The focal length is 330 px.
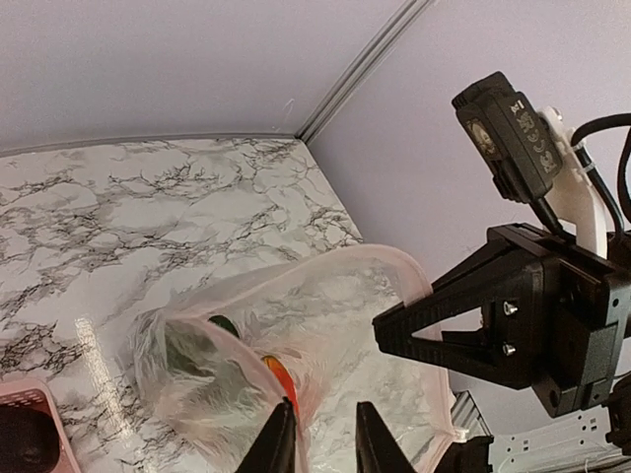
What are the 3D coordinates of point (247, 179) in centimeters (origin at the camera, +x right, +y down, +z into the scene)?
(-13.9, -11.9, 60.9)

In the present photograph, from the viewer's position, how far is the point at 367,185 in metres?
0.733

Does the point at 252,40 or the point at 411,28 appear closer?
the point at 252,40

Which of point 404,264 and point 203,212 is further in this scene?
point 203,212

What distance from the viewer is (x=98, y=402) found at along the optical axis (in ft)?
0.942

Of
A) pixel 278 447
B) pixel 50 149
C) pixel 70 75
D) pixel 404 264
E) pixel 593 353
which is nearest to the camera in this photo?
pixel 278 447

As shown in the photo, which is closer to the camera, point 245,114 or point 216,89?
point 216,89

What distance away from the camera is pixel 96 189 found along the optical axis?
41.5cm

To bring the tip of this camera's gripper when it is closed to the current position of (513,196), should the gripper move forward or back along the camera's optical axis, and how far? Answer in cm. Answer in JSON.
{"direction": "forward", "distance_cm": 3.1}

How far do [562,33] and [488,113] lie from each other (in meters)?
0.547

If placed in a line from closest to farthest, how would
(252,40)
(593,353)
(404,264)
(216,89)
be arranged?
1. (593,353)
2. (404,264)
3. (252,40)
4. (216,89)

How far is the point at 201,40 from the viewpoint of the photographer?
427 mm

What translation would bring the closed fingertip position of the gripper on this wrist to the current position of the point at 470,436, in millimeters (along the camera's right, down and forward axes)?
(322, 364, 496)

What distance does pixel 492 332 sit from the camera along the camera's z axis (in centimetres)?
14.5

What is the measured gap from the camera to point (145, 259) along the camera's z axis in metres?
0.415

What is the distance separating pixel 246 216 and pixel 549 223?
19.54 inches

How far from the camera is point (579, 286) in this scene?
0.105m

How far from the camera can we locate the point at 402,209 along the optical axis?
0.685m

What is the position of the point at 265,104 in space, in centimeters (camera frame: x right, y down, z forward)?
(-11.6, -28.7, 64.7)

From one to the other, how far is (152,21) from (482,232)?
0.651 meters

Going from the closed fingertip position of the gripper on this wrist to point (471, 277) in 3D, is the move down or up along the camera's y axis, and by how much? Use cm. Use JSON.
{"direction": "up", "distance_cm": 3.8}

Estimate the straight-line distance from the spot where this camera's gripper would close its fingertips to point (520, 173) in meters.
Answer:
0.113

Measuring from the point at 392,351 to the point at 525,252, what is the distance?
0.251 ft

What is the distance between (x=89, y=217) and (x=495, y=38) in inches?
28.87

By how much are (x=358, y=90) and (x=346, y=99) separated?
0.119ft

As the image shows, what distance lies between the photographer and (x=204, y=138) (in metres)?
0.599

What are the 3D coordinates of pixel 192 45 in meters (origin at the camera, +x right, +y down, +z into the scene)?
(-0.199, -0.305, 0.427)
